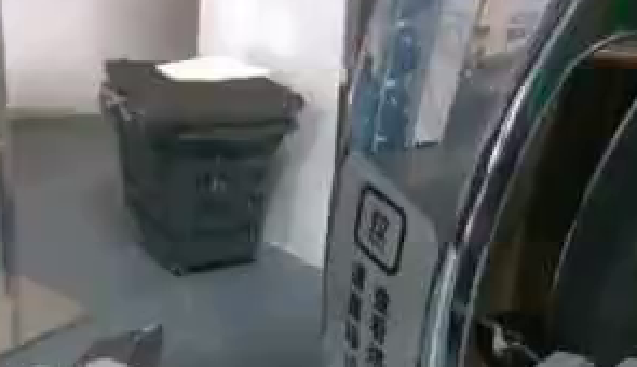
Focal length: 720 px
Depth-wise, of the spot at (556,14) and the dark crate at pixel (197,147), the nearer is the spot at (556,14).
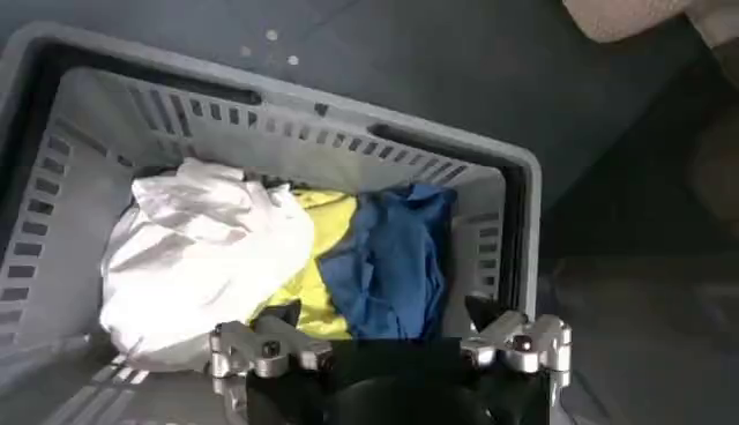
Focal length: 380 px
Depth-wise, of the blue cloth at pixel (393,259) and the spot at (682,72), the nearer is the blue cloth at pixel (393,259).
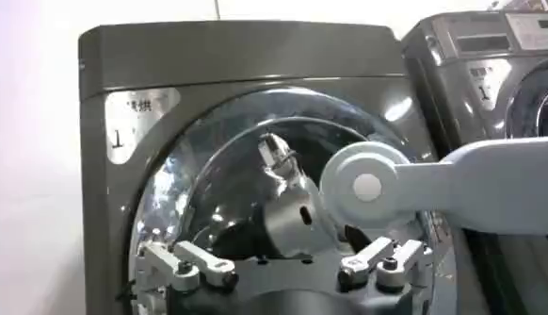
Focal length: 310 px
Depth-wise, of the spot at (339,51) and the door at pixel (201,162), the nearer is the door at pixel (201,162).
